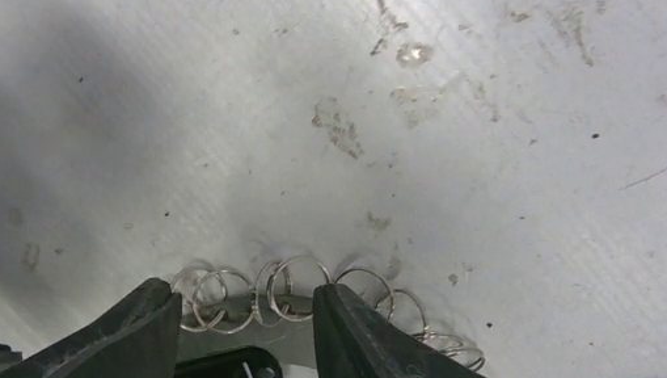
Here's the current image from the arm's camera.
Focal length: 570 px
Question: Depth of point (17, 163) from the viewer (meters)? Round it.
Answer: 0.19m

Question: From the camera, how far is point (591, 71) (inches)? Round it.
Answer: 7in

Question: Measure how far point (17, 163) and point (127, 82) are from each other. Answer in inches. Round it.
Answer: 2in

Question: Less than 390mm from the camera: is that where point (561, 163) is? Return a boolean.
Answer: true

